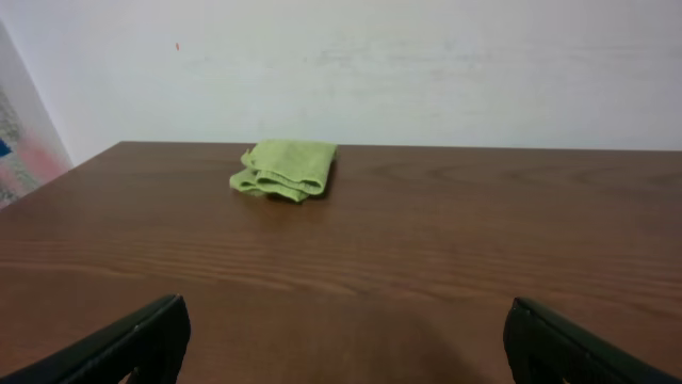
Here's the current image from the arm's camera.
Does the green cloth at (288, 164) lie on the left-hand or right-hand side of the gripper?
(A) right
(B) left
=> B
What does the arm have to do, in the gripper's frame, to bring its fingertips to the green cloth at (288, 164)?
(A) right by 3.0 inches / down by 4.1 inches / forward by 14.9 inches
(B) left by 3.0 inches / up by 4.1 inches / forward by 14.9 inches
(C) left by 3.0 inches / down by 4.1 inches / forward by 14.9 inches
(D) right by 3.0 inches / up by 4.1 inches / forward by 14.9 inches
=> C
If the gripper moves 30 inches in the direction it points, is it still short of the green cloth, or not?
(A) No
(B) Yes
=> A
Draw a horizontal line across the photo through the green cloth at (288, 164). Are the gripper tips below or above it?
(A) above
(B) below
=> B
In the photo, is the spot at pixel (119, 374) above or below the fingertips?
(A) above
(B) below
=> B
